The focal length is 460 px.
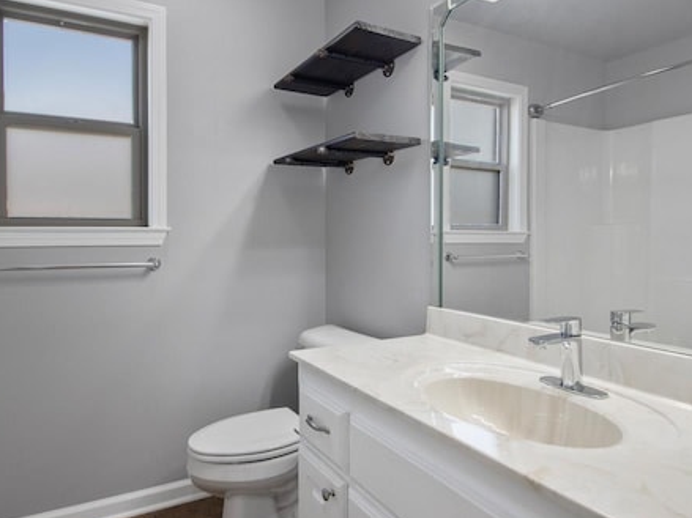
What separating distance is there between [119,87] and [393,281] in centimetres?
149

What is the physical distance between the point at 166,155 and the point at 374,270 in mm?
1045

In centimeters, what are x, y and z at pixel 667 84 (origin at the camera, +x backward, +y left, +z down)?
(-109, -73, -40)

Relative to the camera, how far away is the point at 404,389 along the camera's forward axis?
1.10 metres

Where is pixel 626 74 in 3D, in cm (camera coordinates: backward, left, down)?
(-117, -68, -45)

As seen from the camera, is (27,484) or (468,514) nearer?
(468,514)

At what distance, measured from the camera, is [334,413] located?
1198mm

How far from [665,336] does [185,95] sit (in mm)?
1917

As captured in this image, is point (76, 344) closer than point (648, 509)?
No

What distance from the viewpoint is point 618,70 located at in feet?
3.87

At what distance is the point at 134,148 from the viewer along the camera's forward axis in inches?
77.4

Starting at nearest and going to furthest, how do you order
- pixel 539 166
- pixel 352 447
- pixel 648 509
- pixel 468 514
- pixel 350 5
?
pixel 648 509
pixel 468 514
pixel 352 447
pixel 539 166
pixel 350 5

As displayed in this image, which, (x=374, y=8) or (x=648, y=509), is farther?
(x=374, y=8)

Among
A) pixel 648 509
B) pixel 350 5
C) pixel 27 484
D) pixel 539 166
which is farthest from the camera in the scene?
pixel 350 5

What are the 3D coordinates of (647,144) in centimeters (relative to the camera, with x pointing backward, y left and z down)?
(-112, -70, -27)

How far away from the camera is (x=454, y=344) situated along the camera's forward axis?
158 centimetres

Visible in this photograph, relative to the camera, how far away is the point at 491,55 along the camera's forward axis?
1.53 m

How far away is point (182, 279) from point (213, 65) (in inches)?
39.3

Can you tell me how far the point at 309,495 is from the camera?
1.32 metres

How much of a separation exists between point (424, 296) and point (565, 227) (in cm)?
59

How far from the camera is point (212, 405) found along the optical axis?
6.90 feet

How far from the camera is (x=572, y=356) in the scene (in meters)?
1.14

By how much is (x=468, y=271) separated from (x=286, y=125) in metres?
1.18
